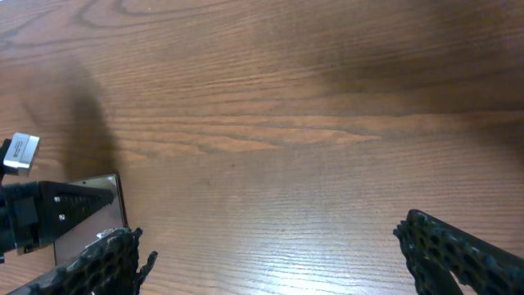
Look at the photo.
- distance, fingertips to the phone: 0.342 m
